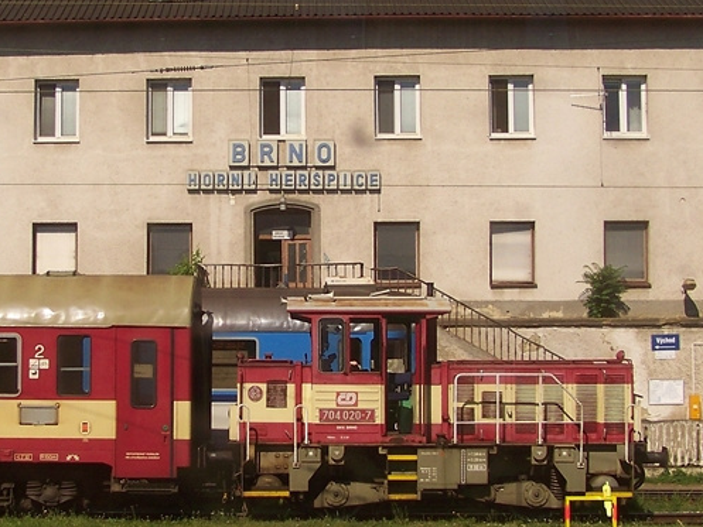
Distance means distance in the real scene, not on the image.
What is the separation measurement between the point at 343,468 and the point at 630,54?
56.8ft

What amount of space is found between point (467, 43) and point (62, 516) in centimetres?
1789

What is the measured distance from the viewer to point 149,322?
57.6 ft

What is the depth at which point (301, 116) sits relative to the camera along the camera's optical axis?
3044 cm

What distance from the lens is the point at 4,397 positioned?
57.2 ft

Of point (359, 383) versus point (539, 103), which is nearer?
point (359, 383)

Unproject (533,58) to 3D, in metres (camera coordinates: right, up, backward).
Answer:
(4.64, 5.25, -30.74)

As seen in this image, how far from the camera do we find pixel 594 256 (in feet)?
99.6

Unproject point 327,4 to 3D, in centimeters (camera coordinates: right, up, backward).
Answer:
(-63, 663, -3041)

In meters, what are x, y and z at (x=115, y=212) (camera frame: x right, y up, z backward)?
(-6.01, 1.30, -29.88)

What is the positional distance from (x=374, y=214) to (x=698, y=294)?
8.35 metres

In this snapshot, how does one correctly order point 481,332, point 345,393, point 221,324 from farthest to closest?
point 481,332 > point 221,324 > point 345,393

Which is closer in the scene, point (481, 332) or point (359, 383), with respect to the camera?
point (359, 383)

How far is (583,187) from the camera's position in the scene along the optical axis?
30532mm

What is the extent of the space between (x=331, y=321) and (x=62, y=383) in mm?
4110

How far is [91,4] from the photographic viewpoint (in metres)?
30.3

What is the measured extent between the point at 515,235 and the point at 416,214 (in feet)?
8.42

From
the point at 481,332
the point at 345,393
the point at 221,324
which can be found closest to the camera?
the point at 345,393

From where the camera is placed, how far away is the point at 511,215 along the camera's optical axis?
30.3 meters

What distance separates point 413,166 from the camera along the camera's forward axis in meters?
30.4

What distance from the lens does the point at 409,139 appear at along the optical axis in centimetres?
3041

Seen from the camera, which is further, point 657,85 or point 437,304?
point 657,85

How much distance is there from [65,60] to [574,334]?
572 inches
